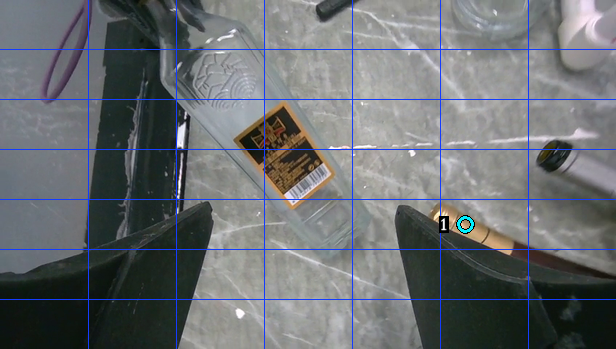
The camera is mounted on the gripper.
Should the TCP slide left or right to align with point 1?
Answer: Right
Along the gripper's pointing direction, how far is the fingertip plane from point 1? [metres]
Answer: Approx. 0.049 m
